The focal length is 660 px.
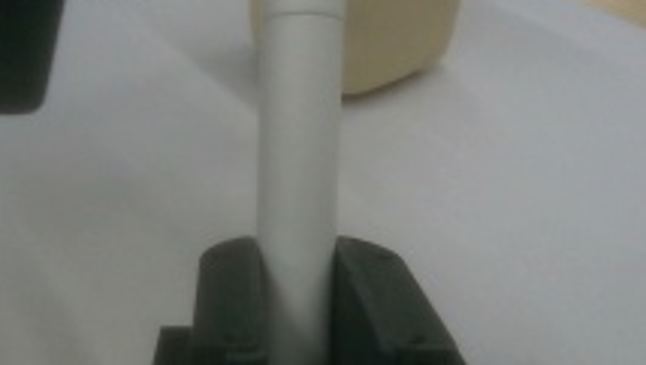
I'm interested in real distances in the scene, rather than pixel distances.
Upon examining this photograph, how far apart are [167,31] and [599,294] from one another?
0.257m

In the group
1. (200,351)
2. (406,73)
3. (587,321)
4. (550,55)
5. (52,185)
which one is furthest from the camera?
(550,55)

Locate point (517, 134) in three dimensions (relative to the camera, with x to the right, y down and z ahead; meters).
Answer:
(0.087, -0.021, 0.315)

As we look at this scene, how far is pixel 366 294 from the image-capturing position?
0.260 feet

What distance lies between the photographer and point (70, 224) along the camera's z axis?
0.803 feet

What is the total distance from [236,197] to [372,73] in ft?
0.316

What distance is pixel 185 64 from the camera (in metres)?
0.344

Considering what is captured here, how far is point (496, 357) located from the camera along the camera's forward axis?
8.46 inches

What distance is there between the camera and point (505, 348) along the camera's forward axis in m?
0.218

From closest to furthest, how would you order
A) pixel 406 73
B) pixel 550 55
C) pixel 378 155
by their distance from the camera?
pixel 378 155 < pixel 406 73 < pixel 550 55

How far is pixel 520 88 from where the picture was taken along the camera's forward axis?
34.7 centimetres

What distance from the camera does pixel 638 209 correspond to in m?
0.280

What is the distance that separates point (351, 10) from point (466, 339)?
146 mm

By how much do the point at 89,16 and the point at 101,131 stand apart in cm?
11.7

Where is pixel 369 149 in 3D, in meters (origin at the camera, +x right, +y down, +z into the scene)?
(0.019, -0.014, 0.298)

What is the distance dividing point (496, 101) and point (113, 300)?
0.210 metres

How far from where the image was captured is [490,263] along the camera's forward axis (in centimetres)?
24.8

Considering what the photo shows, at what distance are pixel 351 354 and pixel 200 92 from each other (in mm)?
260

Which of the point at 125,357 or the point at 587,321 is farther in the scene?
the point at 587,321

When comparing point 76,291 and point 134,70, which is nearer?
point 76,291

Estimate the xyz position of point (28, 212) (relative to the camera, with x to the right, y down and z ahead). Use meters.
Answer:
(-0.117, 0.012, 0.249)

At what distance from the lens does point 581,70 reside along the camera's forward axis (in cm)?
36.5

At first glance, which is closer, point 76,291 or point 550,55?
point 76,291
